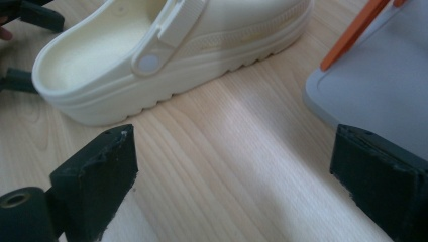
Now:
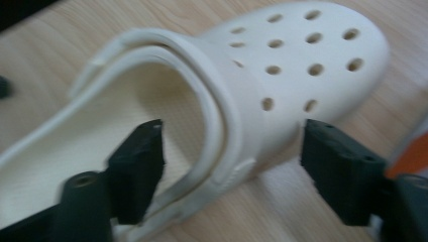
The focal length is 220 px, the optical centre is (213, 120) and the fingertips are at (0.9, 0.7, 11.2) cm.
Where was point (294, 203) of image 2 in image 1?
[255, 90]
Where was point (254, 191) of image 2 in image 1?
[227, 83]
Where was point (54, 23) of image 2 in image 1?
out of view
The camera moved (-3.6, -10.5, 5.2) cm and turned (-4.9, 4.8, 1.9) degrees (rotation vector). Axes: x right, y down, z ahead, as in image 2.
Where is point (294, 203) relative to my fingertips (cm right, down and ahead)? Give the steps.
Same point in image 1: (255, 90)
Lens distortion: small
Without the rotation = (255, 90) rotated by (4.9, -4.8, -1.9) degrees = (235, 70)
Disparity in y = 70 - 203 = -133 px
Pixels from centre = 70 - 120 = -50 px
Depth = (focal length * move down - pixels from centre * move ahead) / disparity = (220 * (-10.5) - (-50) * 5.2) / (-133) = (-2310 - (-260)) / (-133) = -2050 / (-133) = 15.4 cm
Right of the camera = (x - centre x) * depth / focal length = (294 - 213) * 15.4 / 220 = 5.7 cm
Down from the camera = (y - centre y) * depth / focal length = (203 - 120) * 15.4 / 220 = 5.8 cm
From the fingertips = (right, down, depth) - fingertips = (5.7, 5.8, 15.4) - (0.9, 0.7, 11.2) = (4.8, 5.1, 4.2) cm
Is that point where the fingertips would close? no
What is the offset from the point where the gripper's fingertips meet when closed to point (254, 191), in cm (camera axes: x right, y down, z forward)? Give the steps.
Same point in image 1: (227, 83)
Lens distortion: small
Without the rotation = (227, 83) rotated by (4.9, -4.8, -1.9) degrees = (207, 63)
Disparity in y = 63 - 191 = -128 px
Pixels from centre = 63 - 120 = -57 px
Depth = (focal length * move down - pixels from centre * move ahead) / disparity = (220 * (-10.5) - (-57) * 5.2) / (-128) = (-2310 - (-296.4)) / (-128) = -2013.6 / (-128) = 15.7 cm
Right of the camera = (x - centre x) * depth / focal length = (254 - 213) * 15.7 / 220 = 2.9 cm
Down from the camera = (y - centre y) * depth / focal length = (191 - 120) * 15.7 / 220 = 5.1 cm
From the fingertips = (right, down, depth) - fingertips = (2.9, 5.1, 15.7) - (0.9, 0.7, 11.2) = (2.0, 4.4, 4.5) cm
Is that point where the fingertips would close? no
